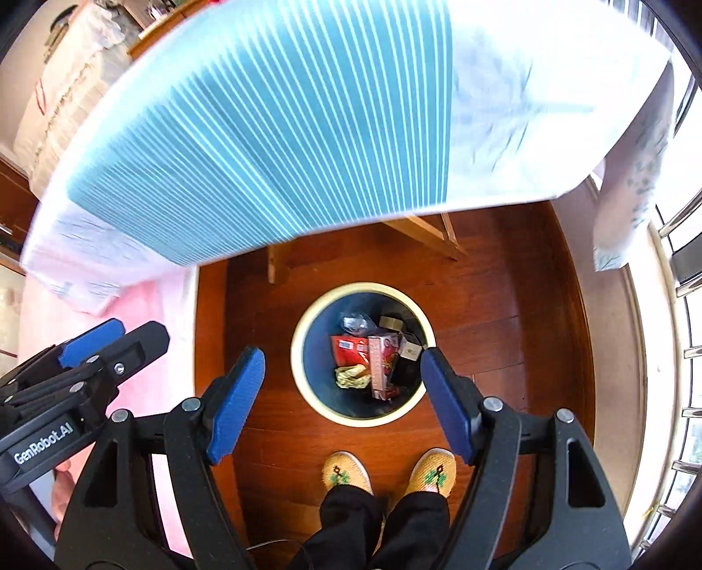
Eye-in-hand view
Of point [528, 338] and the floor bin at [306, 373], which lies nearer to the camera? the floor bin at [306, 373]
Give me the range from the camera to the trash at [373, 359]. 53.2 cm
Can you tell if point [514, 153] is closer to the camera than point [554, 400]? yep
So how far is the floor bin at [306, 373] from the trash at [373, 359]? 16.3 cm
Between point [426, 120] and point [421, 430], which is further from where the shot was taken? point [421, 430]
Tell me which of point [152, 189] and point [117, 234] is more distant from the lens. point [117, 234]
